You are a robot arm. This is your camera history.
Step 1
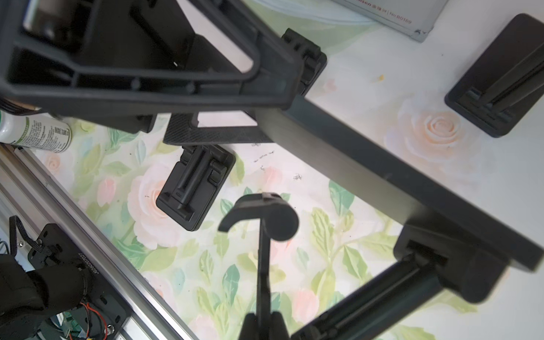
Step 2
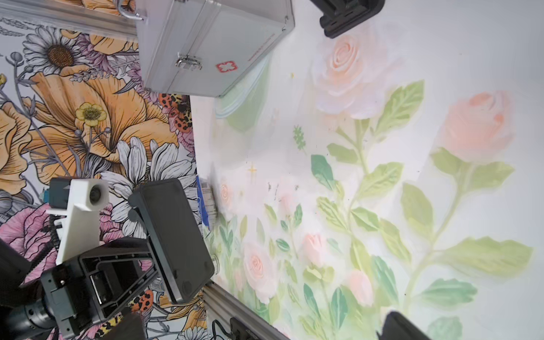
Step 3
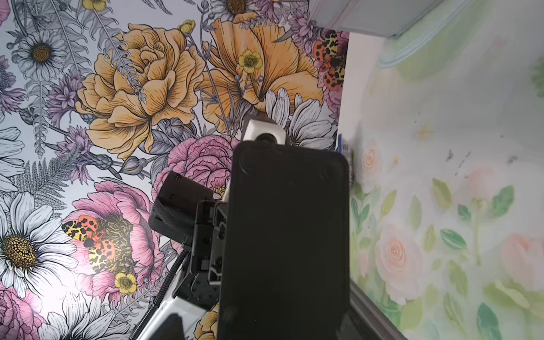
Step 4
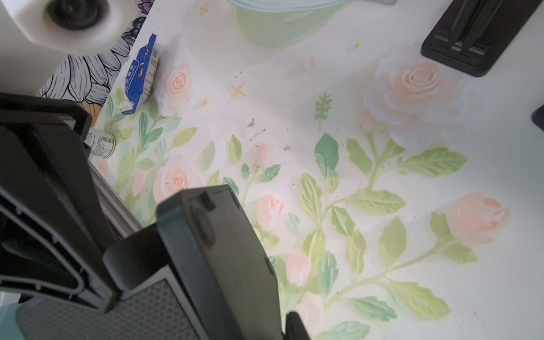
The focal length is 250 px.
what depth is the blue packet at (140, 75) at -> about 43.5cm
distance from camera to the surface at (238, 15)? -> about 42.2cm
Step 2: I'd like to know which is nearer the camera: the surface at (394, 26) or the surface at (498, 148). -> the surface at (498, 148)
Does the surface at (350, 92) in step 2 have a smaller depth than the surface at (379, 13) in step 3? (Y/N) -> Y
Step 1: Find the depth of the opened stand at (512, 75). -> about 23.5cm
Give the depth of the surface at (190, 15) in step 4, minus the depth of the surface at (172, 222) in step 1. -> 12.6cm
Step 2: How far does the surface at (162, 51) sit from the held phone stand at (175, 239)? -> about 25.8cm
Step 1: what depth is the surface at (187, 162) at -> about 33.7cm
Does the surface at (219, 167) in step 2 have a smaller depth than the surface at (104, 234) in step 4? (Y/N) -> N
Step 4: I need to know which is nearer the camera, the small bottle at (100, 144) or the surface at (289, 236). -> the surface at (289, 236)
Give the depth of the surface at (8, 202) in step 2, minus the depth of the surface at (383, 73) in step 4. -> 21.5cm
